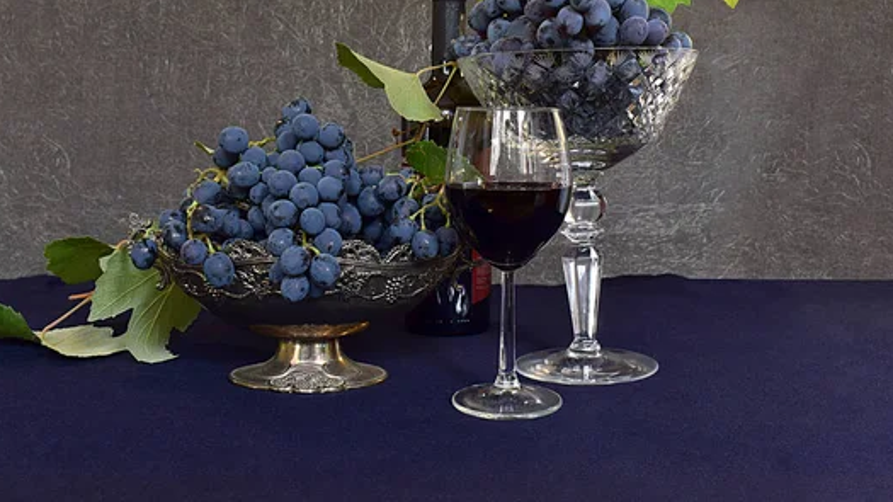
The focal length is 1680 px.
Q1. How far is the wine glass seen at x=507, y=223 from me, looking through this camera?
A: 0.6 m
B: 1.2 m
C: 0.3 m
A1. B

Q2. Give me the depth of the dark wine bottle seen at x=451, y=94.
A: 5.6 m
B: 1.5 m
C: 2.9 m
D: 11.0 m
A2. B

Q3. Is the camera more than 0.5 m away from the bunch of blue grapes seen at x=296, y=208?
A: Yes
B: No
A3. A

